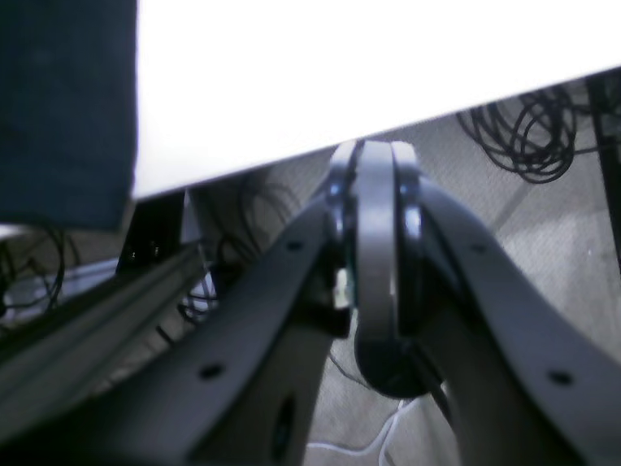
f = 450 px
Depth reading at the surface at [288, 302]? Roughly 7.3 cm
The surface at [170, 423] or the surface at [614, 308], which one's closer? The surface at [170, 423]
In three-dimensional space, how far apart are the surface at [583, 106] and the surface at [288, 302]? Roughly 102.8 cm
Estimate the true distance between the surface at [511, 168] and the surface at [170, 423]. Roughly 94.8 cm
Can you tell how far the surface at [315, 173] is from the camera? Roughly 87.3 cm
